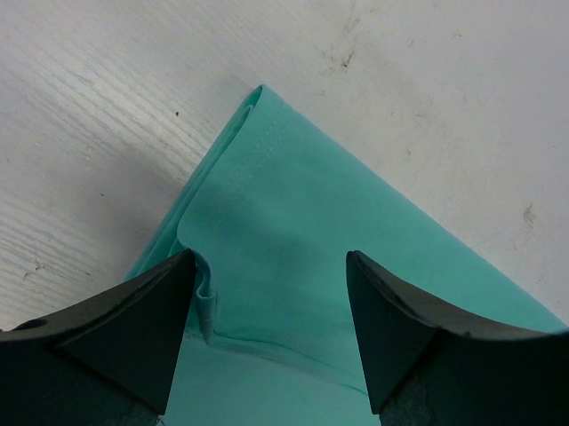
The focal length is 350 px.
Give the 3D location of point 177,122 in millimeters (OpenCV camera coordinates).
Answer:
(-49, -44, 161)

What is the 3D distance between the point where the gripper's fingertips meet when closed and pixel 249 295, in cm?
4.2

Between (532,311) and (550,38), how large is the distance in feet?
0.679

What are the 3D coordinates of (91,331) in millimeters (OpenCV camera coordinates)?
(-39, 23, 70)

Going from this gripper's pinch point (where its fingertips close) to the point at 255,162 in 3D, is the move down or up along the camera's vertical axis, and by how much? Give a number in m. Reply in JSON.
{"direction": "up", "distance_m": 0.044}

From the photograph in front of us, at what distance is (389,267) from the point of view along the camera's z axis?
21.9 cm

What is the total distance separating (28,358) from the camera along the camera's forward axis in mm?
53

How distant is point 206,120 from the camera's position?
166 mm

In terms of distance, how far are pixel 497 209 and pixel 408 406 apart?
0.220 meters

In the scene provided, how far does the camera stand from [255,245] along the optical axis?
182 millimetres

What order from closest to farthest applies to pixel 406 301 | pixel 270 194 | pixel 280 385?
pixel 406 301 → pixel 270 194 → pixel 280 385

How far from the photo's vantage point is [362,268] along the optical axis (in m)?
0.122

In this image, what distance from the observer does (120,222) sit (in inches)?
6.20

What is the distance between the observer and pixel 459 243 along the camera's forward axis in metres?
0.238

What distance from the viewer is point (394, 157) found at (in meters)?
0.210

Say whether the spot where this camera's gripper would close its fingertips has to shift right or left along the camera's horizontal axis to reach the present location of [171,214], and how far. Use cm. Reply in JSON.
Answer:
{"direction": "left", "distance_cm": 4.8}

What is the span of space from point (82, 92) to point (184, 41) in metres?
0.050

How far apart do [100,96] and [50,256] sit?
0.236ft

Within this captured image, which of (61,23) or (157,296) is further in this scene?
(61,23)

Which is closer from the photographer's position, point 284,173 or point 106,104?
point 106,104

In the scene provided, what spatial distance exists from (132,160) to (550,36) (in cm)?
29.3

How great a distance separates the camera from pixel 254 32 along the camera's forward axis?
16.9 cm

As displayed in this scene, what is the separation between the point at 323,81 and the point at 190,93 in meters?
0.070

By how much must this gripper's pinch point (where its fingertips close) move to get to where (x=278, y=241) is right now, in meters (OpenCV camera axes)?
(0.003, -0.004, 0.036)

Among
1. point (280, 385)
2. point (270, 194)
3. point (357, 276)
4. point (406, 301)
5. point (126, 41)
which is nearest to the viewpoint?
point (406, 301)

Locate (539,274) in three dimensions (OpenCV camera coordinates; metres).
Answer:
(0.208, 0.047, 0.280)

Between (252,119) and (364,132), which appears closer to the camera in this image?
(252,119)
